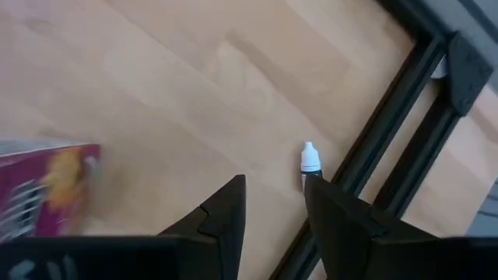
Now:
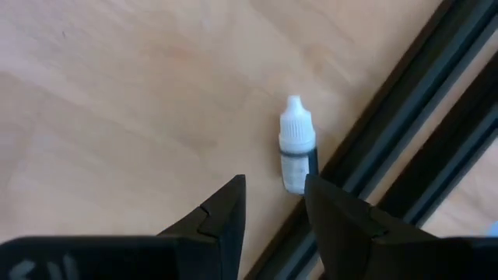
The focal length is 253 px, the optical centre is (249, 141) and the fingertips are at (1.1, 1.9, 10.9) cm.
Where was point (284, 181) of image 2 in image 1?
[303, 192]
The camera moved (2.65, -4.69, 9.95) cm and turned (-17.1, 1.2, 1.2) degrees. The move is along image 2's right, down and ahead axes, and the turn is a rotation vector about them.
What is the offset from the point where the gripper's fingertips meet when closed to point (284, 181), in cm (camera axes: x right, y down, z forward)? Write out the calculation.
In image 1: (303, 192)
Lens distortion: small
Without the rotation = (303, 192) rotated by (17.1, -1.2, -1.2) degrees = (297, 115)
Shift in y = 115 - 181 = -66 px
Pixels from centre = 115 - 141 = -26 px
Depth = (focal length * move down - pixels from centre * move ahead) / shift = (253 * (-4.69) - (-26) * 9.95) / (-66) = (-1186.57 - (-258.7)) / (-66) = -927.87 / (-66) = 14.1 cm
Right of the camera = (x - centre x) * depth / focal length = (284 - 249) * 14.1 / 253 = 2.0 cm
Down from the camera = (y - centre y) * depth / focal length = (181 - 141) * 14.1 / 253 = 2.2 cm
From the fingertips = (right, down, depth) - fingertips = (2.0, 2.2, 14.1) - (1.1, 1.9, 10.9) = (0.9, 0.3, 3.2) cm
If I closed now, would that point be between the fingertips? no
